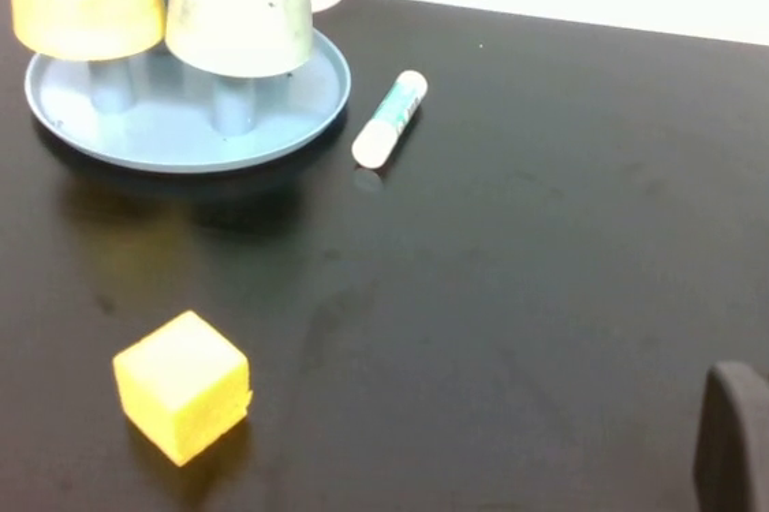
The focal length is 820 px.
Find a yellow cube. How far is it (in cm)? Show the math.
Pixel: (183, 376)
Endpoints: (134, 423), (231, 345)
Apparent size = √((231 − 134)² + (423 − 345)²) = 124 px
True size ≈ 4.6 cm
Depth = focal length × true size / apparent size = 820 × 4.6 / 124 = 30.4 cm
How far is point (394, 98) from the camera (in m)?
0.482
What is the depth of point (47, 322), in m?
0.342
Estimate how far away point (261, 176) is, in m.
0.431
